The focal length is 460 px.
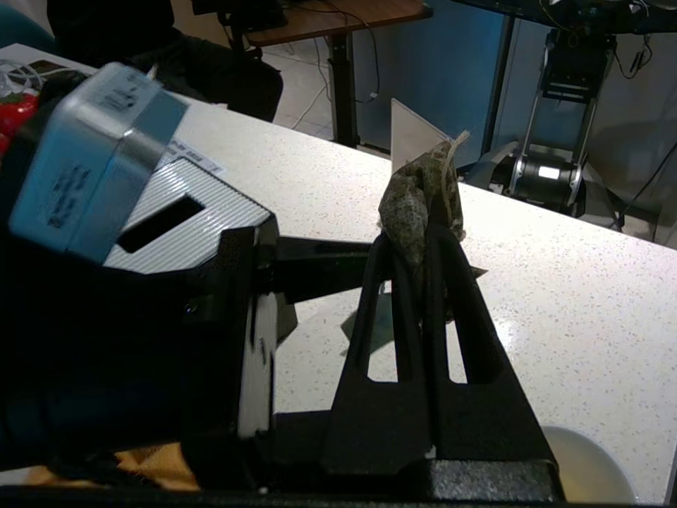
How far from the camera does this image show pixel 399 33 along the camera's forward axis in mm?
1668

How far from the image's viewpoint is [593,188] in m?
1.478

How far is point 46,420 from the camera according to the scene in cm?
14.5

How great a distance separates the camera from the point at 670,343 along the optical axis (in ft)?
1.398

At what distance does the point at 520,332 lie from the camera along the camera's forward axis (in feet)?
1.492

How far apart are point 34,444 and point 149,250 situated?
225 millimetres

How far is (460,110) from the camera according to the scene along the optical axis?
177.2cm

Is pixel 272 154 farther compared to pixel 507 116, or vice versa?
pixel 507 116

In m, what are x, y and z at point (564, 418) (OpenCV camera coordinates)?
(0.203, 0.148, 0.389)

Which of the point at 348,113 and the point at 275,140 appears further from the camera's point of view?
the point at 348,113

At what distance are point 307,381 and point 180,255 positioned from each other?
17.5 centimetres

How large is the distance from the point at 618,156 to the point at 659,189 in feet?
0.608

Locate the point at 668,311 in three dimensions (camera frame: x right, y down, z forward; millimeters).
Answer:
(351, 61, 452)

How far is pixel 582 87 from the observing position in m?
1.074

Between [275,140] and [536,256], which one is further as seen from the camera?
[275,140]

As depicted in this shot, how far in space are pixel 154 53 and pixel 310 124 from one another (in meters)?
0.913

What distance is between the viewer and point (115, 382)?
0.144 meters
